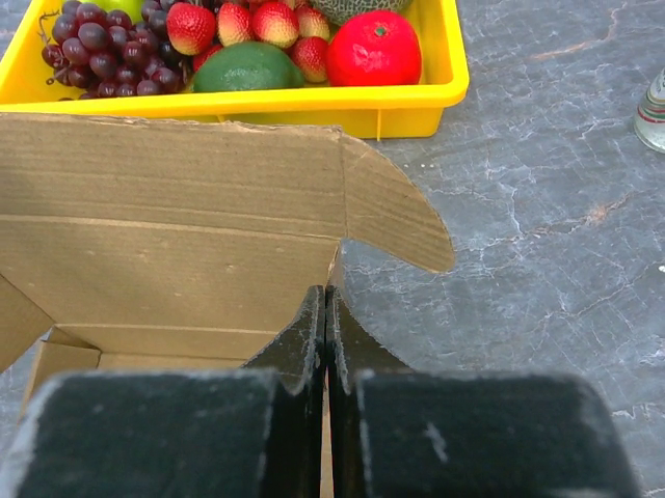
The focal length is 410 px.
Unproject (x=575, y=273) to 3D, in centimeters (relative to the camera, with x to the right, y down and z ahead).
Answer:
(17.2, 1.7, 28.4)

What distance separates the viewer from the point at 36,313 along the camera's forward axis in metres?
0.213

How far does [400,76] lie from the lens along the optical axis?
11.96 inches

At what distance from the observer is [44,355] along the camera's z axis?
0.747 ft

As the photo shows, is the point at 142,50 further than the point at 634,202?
Yes

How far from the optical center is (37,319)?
0.702ft

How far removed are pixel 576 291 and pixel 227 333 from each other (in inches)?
9.22

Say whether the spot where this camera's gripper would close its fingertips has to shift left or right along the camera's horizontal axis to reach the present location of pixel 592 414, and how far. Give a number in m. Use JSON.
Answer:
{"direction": "right", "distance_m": 0.023}

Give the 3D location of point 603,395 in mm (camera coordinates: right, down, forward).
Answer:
(169, 91, 250)

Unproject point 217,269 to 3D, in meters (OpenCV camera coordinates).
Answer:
(-0.050, 0.009, 0.179)

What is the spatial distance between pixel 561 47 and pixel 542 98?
0.069m

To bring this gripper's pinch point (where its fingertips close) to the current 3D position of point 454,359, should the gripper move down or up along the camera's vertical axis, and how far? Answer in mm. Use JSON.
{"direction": "down", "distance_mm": 54}

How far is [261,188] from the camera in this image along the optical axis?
142 mm

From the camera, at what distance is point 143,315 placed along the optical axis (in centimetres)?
21.4

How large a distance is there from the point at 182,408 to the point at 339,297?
4.12 inches

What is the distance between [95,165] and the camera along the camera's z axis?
0.455 ft

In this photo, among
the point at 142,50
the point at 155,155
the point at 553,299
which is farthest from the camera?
the point at 142,50

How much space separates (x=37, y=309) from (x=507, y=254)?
29.6 cm

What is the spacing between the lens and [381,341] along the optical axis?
27.4 centimetres

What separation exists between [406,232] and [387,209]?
1.3cm

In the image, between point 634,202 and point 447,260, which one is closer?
point 447,260

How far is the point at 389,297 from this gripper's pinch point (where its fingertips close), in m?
0.145

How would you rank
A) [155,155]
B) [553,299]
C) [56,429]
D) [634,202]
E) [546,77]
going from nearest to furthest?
[56,429], [155,155], [553,299], [634,202], [546,77]

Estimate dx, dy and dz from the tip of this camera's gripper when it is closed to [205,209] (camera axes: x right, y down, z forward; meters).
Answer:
(-0.045, -0.033, 0.002)

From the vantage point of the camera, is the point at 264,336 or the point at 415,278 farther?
the point at 415,278

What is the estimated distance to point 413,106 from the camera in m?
0.289

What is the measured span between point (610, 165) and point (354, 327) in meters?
0.315
